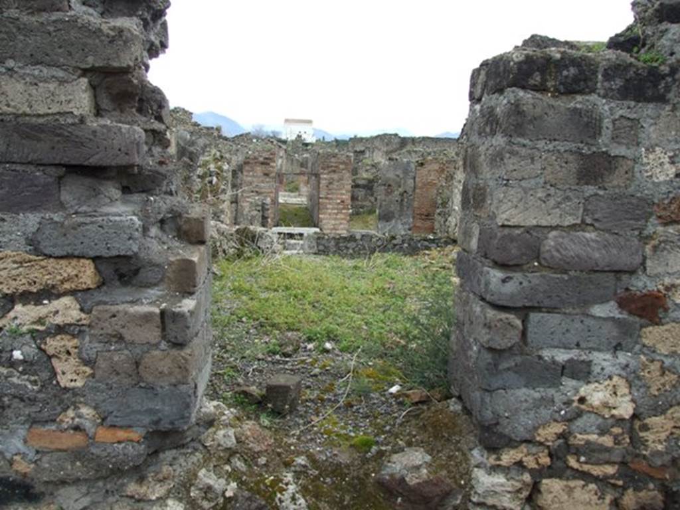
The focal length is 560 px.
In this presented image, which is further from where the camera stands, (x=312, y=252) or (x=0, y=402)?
(x=312, y=252)

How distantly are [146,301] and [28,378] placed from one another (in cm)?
61

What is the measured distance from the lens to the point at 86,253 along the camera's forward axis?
2.46 m

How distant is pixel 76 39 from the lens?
2328 millimetres

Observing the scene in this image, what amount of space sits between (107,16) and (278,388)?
213 cm

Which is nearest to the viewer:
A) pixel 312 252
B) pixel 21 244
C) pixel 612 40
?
pixel 21 244

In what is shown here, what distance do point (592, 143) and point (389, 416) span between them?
1836 millimetres

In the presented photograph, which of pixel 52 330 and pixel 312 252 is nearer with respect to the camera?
pixel 52 330

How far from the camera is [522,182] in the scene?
2641 mm

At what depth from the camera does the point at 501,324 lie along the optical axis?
2.70m

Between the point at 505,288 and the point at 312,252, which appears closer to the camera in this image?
the point at 505,288

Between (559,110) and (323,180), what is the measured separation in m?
8.79

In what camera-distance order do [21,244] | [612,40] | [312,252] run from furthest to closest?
1. [312,252]
2. [612,40]
3. [21,244]

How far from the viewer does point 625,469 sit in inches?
110

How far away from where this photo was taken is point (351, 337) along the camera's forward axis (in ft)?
14.8

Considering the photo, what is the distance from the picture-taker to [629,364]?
9.03ft

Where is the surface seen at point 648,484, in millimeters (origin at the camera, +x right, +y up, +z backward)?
(1535, -1141, -2807)

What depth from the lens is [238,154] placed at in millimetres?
15430

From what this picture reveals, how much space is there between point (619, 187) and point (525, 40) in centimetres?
96

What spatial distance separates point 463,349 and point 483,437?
0.49 meters

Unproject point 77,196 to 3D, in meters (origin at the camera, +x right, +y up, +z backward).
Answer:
(-1.15, 0.25, -2.47)

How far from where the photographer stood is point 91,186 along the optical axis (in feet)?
8.18

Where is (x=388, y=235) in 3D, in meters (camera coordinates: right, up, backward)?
(0.87, 0.35, -10.14)
